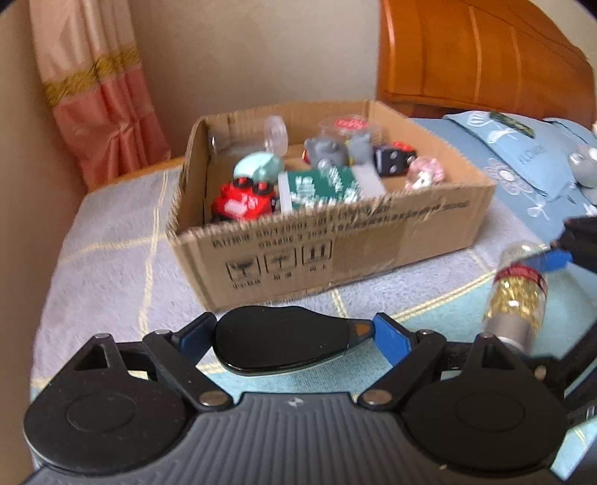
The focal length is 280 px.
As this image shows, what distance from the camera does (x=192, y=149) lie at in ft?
0.82

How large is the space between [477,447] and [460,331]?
6.76 inches

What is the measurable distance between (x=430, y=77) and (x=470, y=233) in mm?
729

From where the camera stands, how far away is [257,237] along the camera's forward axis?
0.521 feet

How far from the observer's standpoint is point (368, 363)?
0.567 ft

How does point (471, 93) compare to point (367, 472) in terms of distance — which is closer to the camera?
point (367, 472)

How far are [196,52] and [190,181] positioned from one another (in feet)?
2.41

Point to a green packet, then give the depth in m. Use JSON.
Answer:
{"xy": [325, 187], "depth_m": 0.212}

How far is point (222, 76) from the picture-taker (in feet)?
2.40

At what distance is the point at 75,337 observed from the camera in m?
0.18

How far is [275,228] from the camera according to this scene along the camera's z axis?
15.8cm

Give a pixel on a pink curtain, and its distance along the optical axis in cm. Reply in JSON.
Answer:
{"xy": [97, 93], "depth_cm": 40.1}

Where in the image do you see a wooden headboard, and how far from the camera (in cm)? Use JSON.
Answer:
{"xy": [485, 56], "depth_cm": 61.4}

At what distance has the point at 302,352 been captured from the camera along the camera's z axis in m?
0.12

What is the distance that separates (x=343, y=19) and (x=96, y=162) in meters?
0.84

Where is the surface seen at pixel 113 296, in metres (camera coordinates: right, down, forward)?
(-0.166, 0.041, 0.212)

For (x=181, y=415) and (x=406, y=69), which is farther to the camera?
(x=406, y=69)

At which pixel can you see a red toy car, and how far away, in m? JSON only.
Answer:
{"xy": [243, 202], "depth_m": 0.223}

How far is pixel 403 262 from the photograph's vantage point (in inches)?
8.53

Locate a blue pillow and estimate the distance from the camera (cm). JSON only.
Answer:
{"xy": [522, 157], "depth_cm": 52.0}

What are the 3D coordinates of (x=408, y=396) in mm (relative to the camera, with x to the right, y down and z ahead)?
(29, 37, 60)

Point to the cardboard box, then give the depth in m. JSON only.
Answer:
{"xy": [410, 239], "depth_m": 0.198}
